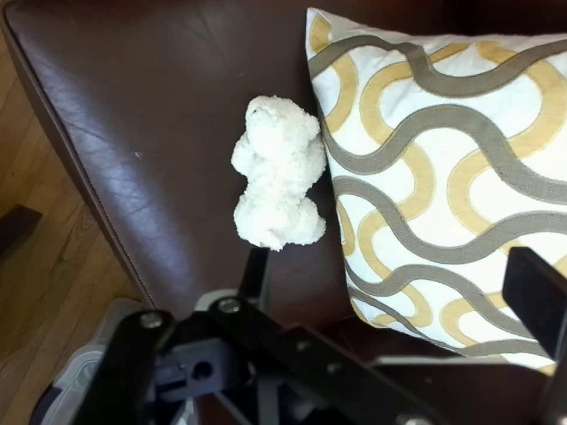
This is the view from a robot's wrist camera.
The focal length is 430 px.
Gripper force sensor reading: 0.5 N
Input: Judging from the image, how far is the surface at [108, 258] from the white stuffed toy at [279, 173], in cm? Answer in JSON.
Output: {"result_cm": 71.3}
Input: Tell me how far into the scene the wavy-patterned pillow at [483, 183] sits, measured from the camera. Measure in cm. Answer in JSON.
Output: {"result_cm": 38.2}
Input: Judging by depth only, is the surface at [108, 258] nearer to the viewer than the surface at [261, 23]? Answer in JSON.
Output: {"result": false}
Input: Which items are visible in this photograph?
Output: A fluffy white toy, a patterned pillow, a dark brown leather seat, a wooden floor and part of a black gripper are visible.
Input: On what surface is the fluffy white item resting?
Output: On a dark brown leather seat
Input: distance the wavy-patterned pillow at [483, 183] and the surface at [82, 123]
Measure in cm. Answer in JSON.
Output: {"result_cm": 42.4}
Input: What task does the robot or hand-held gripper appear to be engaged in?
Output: Reaching for a soft object
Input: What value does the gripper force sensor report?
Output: 0.5 N
